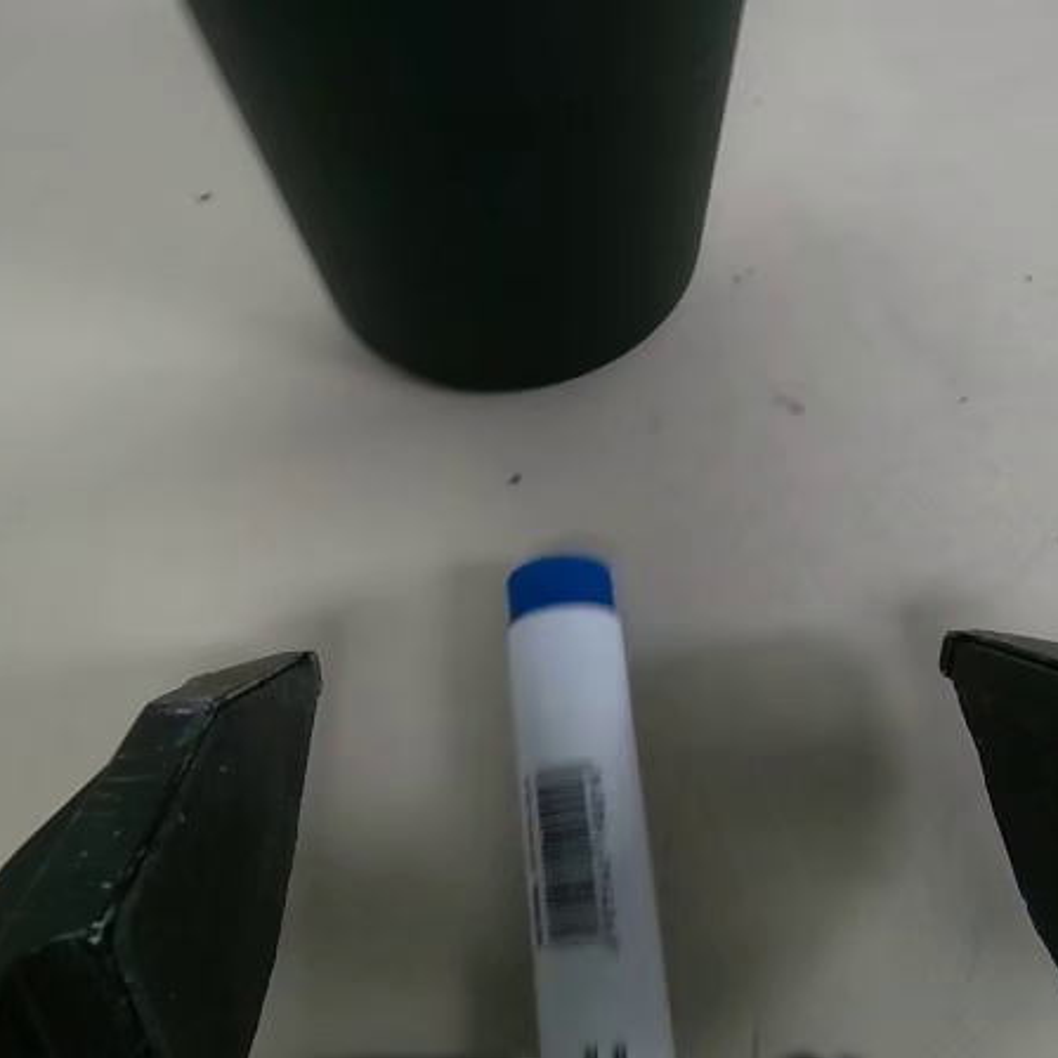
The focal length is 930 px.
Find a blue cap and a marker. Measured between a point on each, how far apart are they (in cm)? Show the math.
Blue cap: at (558, 579), depth ≈ 11.4 cm
Marker: at (596, 934), depth ≈ 9.6 cm
Gap in the image plane ≈ 3.7 cm
Depth gap = 11.4 - 9.6 = 1.8 cm
Distance = sqrt(gap in the image plane^2 + depth gap^2) = sqrt(3.7^2 + 1.8^2) = 4.1 cm
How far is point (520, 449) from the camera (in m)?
0.138
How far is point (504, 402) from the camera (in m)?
0.142
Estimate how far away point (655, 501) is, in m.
0.134
